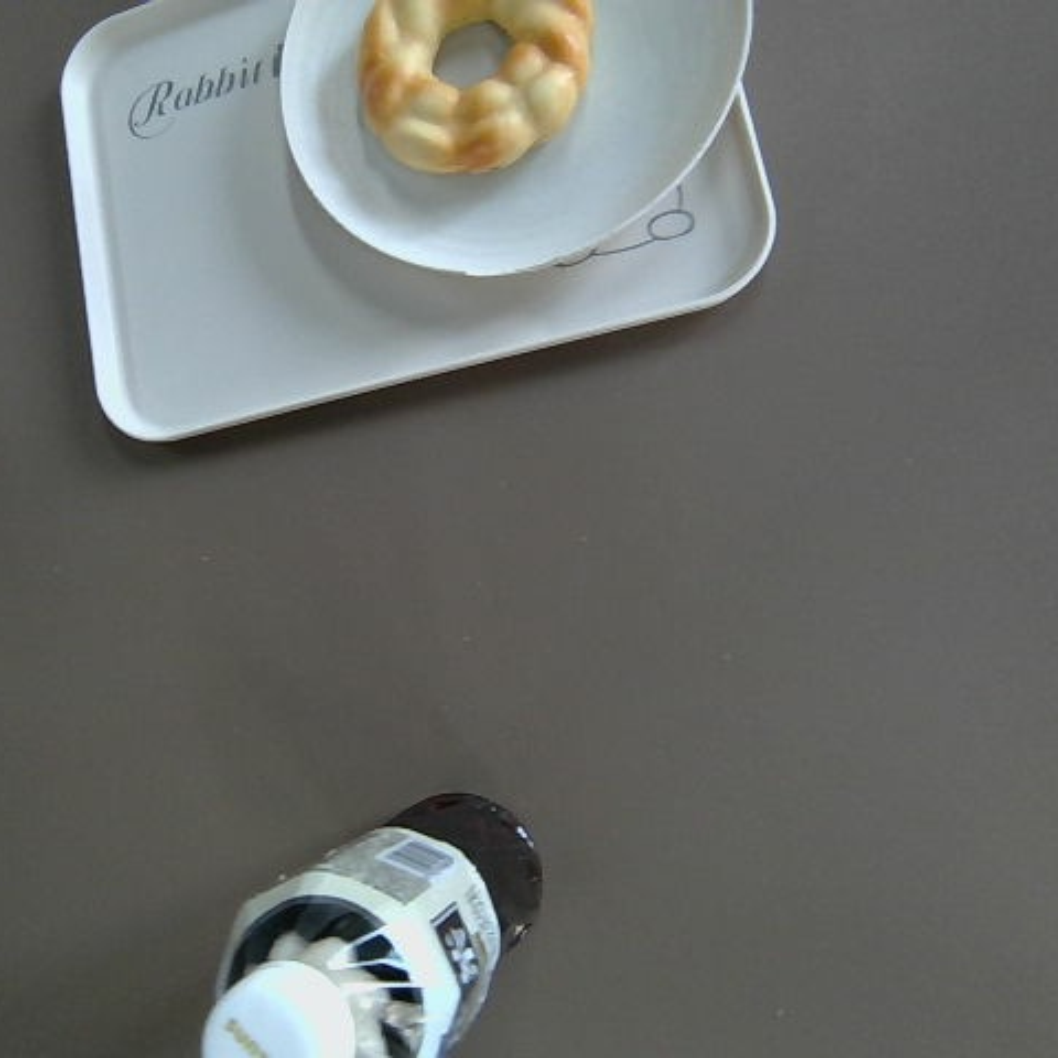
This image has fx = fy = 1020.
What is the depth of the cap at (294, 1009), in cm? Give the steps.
Physical size ~ 3.3 cm
Endpoints: (212, 1009), (351, 1009)
Apparent size = 351 - 212 = 139 px
Depth = focal length * physical size / apparent size = 1020 * 3.3 / 139 = 24.2 cm
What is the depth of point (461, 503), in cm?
43.6
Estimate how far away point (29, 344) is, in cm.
51.0
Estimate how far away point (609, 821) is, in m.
0.402
